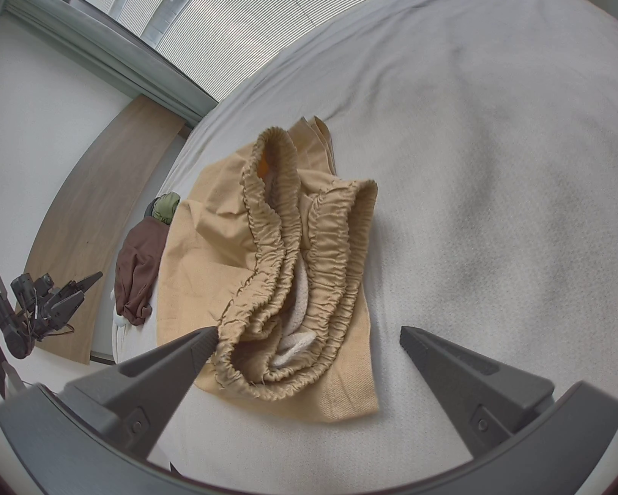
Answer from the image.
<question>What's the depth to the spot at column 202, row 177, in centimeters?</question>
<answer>21.5 cm</answer>
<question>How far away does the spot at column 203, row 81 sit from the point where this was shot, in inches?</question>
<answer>35.1 in</answer>
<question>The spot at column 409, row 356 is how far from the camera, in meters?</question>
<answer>0.085 m</answer>
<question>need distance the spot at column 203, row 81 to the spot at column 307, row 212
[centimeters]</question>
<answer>143.7 cm</answer>
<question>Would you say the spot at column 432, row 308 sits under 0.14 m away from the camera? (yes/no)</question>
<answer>yes</answer>
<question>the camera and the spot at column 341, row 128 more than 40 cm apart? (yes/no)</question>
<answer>no</answer>
